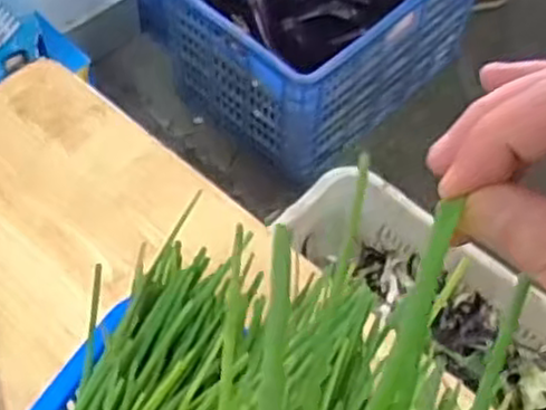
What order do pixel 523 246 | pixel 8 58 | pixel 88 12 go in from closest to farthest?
pixel 523 246, pixel 8 58, pixel 88 12

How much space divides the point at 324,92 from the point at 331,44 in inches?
15.30

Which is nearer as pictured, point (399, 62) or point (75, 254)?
point (75, 254)

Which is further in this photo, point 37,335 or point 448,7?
point 448,7

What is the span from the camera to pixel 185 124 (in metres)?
1.836

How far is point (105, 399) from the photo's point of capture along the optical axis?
0.558 meters

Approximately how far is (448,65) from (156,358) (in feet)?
4.815

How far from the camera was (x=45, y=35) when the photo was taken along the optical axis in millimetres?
1390

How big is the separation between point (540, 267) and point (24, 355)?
598mm

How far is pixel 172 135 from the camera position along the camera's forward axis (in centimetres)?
181.8

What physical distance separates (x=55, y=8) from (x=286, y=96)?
56.0 cm

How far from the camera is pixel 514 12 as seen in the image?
2.245 metres

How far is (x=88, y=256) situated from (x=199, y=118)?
1.067m

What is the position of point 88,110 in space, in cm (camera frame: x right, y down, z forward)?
(-20.0, -10.3, 87.7)

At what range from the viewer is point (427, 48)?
172.2 centimetres

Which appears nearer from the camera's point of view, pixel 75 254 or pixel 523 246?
pixel 523 246

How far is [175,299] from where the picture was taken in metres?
0.603

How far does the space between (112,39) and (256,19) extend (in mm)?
413

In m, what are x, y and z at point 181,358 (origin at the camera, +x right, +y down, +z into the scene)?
(-0.067, 0.112, 0.592)

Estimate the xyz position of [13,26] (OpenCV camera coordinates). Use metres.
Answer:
(-0.418, -0.288, 1.303)

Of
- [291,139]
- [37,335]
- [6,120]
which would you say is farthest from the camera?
[291,139]

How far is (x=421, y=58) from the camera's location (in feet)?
5.666

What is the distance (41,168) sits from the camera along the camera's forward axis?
0.842 m
